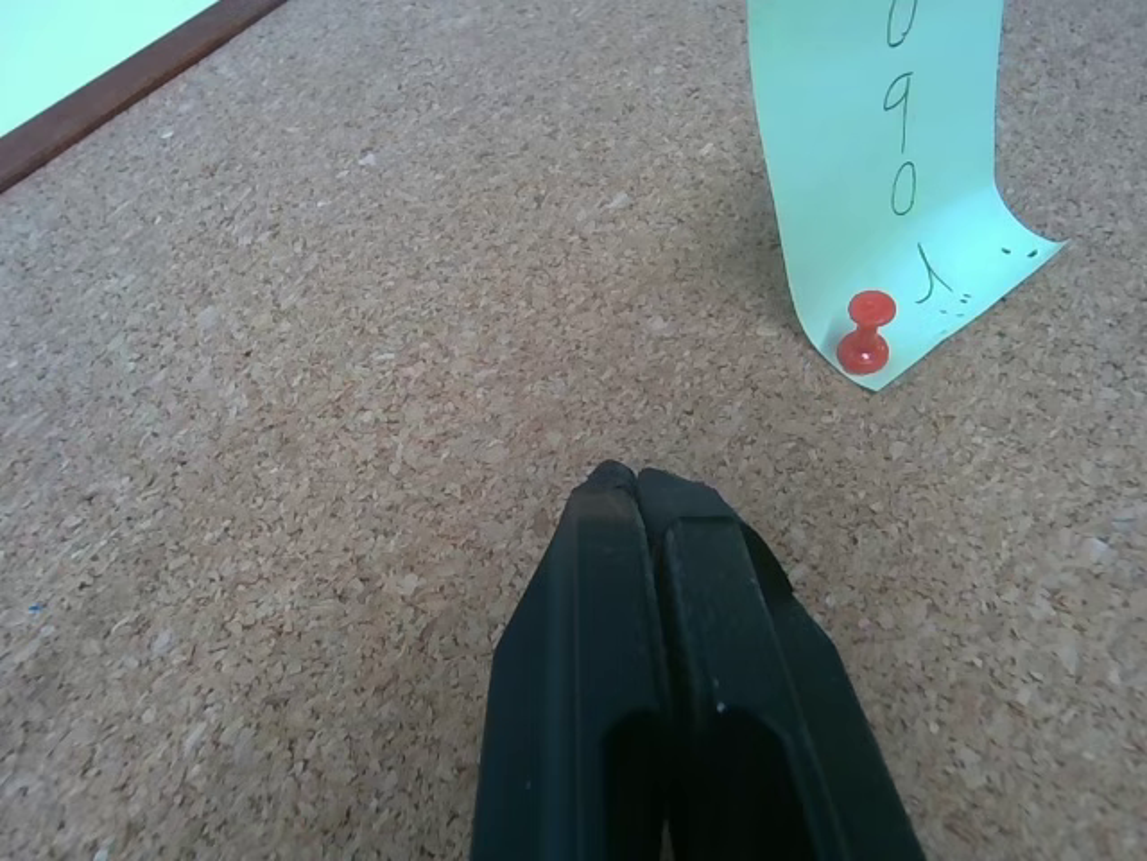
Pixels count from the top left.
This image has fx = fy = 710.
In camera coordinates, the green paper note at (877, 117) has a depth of 109 mm.
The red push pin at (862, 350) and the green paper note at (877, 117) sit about 36 mm from each other.
